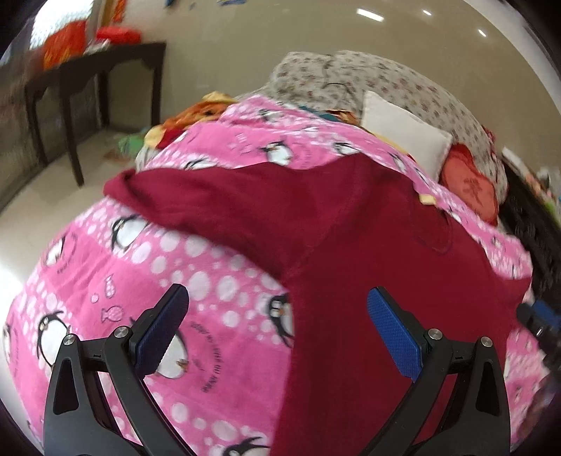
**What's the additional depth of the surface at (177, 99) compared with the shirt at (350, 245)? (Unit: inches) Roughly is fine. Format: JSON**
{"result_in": 40}

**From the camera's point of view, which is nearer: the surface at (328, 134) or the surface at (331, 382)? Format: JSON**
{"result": "surface at (331, 382)"}

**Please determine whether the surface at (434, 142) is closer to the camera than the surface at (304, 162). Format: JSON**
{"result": false}

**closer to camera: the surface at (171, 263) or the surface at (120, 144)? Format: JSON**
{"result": "surface at (171, 263)"}

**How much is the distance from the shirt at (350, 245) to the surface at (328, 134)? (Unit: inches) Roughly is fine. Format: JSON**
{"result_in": 8}

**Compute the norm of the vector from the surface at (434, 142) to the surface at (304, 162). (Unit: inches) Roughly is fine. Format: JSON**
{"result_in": 29}

